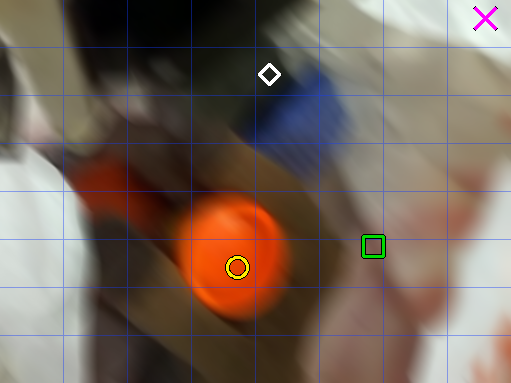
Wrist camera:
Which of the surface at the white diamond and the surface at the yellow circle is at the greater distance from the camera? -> the surface at the white diamond
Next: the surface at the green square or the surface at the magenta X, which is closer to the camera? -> the surface at the magenta X
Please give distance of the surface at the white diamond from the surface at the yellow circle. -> ~0.122 m
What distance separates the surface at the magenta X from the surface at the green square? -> ~0.167 m
